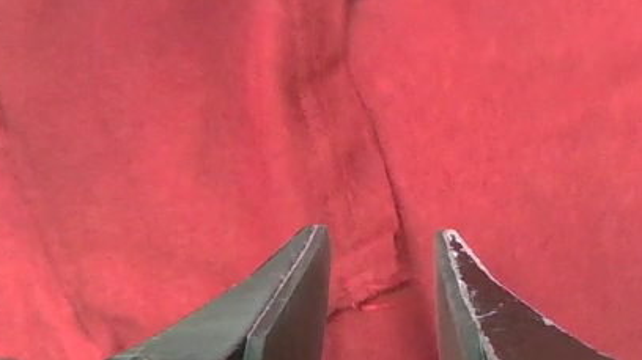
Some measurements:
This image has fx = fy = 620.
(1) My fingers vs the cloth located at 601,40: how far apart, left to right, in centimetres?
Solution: From here, 7.1 centimetres to the right.
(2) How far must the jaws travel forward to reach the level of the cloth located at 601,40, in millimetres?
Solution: 81 millimetres more.
